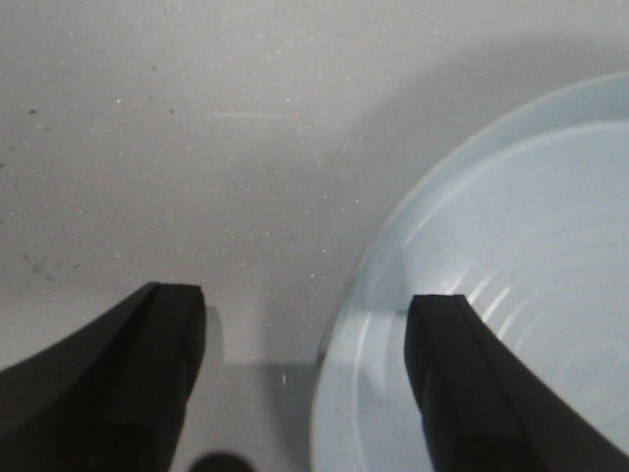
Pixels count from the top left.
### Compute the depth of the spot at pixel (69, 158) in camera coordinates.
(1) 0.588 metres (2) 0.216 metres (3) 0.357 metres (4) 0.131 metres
4

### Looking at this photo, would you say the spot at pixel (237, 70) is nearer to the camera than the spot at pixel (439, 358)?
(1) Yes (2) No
2

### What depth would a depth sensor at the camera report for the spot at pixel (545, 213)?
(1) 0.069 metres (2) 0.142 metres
2

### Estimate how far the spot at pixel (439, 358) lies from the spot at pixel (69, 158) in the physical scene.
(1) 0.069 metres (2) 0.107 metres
2

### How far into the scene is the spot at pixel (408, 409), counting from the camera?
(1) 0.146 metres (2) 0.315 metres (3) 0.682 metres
1

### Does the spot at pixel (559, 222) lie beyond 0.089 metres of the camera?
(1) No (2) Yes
2

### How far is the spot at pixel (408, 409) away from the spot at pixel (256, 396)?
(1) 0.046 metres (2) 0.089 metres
1

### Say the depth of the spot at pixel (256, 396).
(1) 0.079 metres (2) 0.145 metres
2

